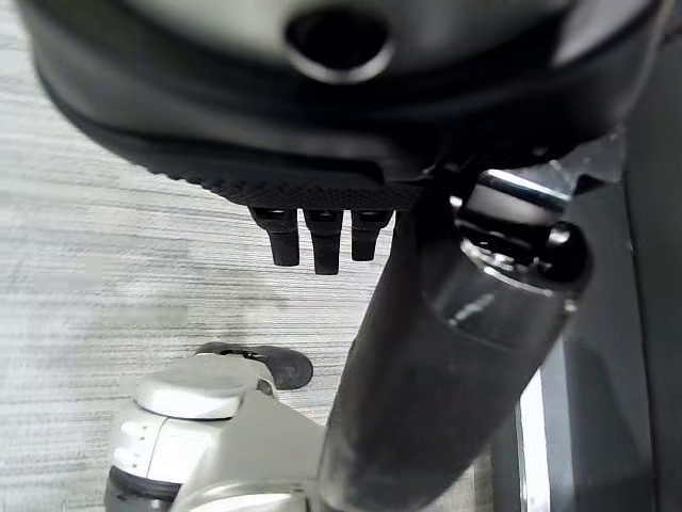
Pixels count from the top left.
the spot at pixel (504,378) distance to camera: 0.070 m
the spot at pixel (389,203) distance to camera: 0.089 m
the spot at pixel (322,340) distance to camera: 0.581 m
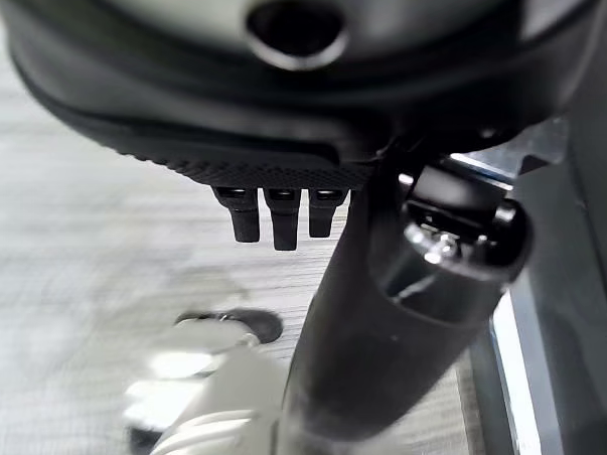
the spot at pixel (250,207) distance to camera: 0.144 m
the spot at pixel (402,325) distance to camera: 0.072 m
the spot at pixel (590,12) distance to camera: 0.042 m
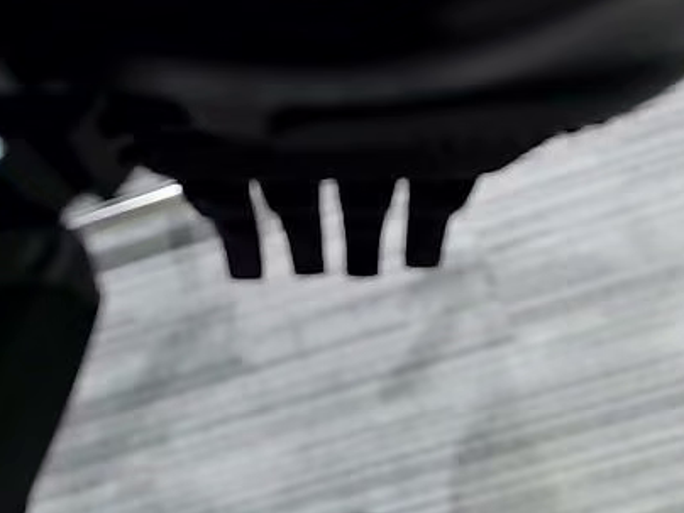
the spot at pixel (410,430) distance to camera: 0.578 m
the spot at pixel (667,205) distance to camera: 0.604 m
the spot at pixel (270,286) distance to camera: 0.670 m
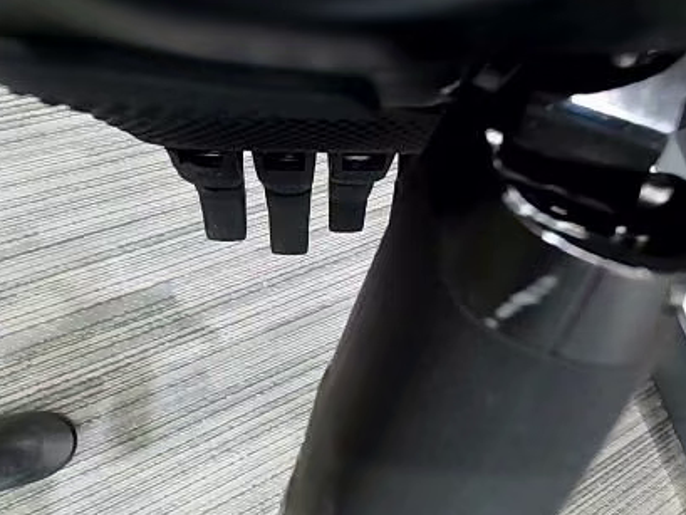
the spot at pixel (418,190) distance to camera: 0.069 m
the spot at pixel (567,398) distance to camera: 0.064 m
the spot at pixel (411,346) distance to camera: 0.069 m
